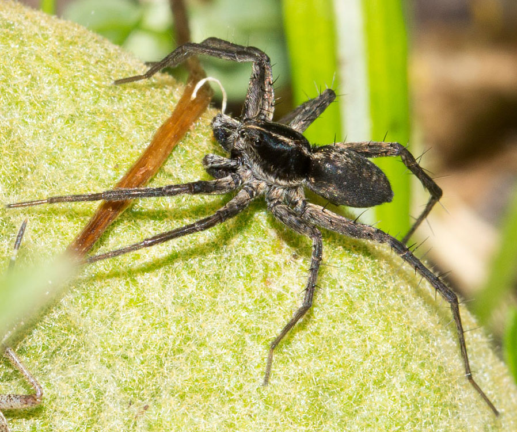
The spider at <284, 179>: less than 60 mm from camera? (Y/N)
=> Y.
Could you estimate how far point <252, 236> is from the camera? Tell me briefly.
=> 30 mm.
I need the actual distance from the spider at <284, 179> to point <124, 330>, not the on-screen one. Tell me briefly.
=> Straight line: 11 mm.
